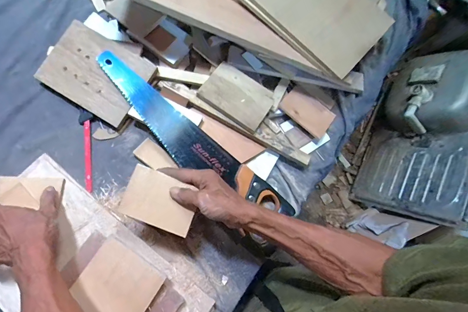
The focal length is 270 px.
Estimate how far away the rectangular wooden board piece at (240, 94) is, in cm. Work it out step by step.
Opposite edges: (208, 77), (265, 116)
Physical span ≈ 14.1 cm
Span in pixels = √((265 - 208)² + (116 - 77)²) = 69 px
Distance = focal length · physical span / span in pixels = 270 · 14.1 / 69 = 55.2 cm
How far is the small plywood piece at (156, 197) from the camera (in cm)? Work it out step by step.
Opposite edges: (126, 187), (194, 214)
Physical span ≈ 11.6 cm
Span in pixels = √((194 - 126)² + (214 - 187)²) = 73 px
Distance = focal length · physical span / span in pixels = 270 · 11.6 / 73 = 42.9 cm
